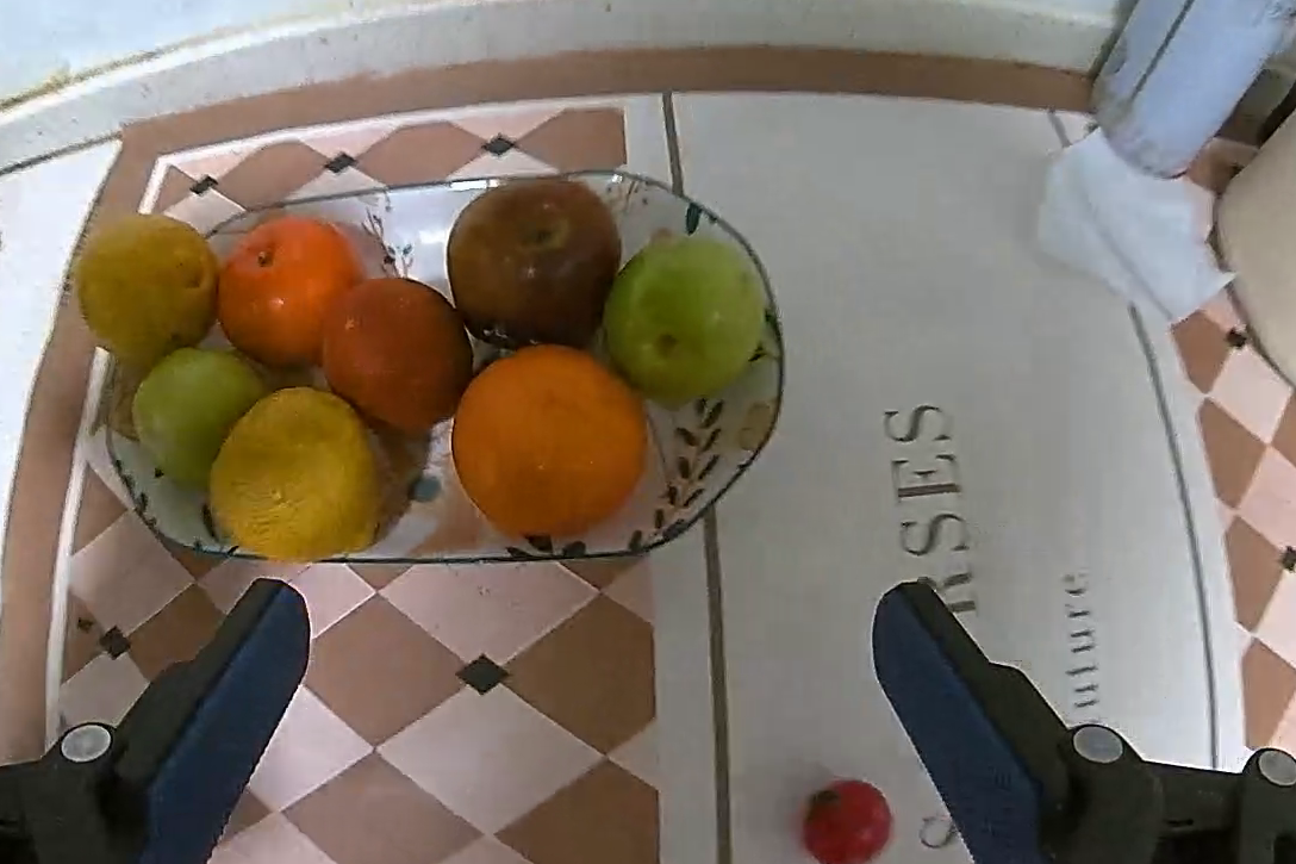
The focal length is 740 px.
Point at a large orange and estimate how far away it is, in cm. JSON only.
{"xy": [549, 430], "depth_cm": 22.2}
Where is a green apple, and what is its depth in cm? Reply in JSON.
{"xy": [689, 302], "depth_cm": 23.0}
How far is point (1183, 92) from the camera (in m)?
0.270
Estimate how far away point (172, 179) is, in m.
0.358
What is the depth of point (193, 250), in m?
0.257
